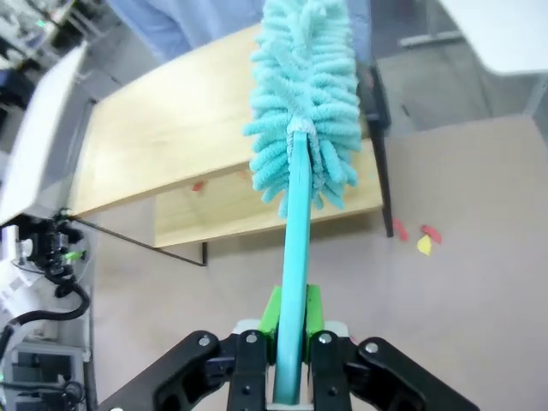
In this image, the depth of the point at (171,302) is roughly 73.0 centimetres.
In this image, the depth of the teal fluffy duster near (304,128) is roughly 14.2 centimetres.
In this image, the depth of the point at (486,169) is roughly 46.4 centimetres.
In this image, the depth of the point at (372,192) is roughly 40.1 centimetres.
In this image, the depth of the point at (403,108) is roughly 141.6 centimetres.
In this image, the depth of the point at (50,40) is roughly 244.7 centimetres.
